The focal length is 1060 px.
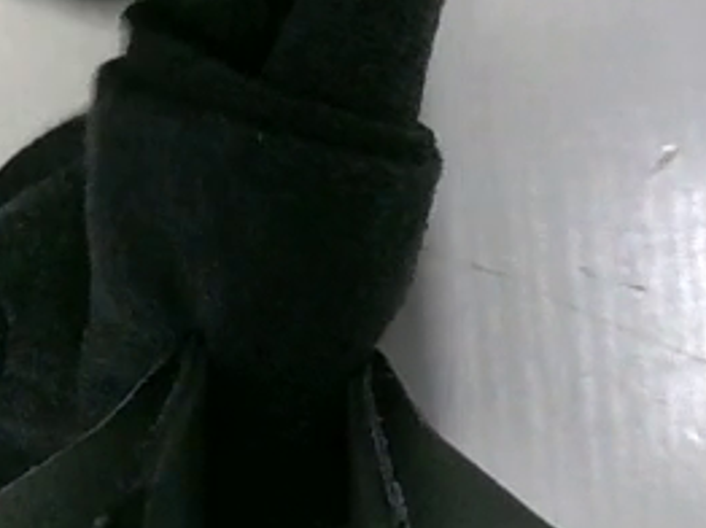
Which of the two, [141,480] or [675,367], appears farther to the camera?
[675,367]

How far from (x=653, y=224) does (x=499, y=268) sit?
0.024 meters

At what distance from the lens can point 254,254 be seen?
0.426 feet

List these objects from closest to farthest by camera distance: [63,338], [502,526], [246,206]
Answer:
1. [502,526]
2. [246,206]
3. [63,338]

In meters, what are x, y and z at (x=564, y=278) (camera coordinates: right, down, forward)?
(0.033, 0.002, 0.164)

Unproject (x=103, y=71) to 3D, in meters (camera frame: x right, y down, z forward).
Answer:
(-0.031, -0.024, 0.131)

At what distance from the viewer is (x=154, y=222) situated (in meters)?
0.133

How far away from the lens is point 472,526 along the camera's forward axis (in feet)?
0.274

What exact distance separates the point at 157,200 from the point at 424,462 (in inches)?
2.06

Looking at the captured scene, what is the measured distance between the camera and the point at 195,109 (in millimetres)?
127

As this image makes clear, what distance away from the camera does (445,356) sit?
0.168m

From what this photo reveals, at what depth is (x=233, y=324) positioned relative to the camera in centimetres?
13.3

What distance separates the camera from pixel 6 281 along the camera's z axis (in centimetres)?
15.5

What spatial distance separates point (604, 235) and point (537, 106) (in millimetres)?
22

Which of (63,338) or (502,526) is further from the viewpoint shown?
(63,338)

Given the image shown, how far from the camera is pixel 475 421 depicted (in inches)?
6.65

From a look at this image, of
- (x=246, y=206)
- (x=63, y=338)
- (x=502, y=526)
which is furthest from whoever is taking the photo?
(x=63, y=338)

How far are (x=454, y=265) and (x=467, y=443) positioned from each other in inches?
1.14

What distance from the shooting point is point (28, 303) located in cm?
15.4

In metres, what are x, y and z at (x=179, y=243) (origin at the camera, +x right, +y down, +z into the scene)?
(-0.022, -0.003, 0.133)

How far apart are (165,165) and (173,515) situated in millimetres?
55

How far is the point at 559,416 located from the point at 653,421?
0.57 inches

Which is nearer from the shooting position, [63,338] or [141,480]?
[141,480]
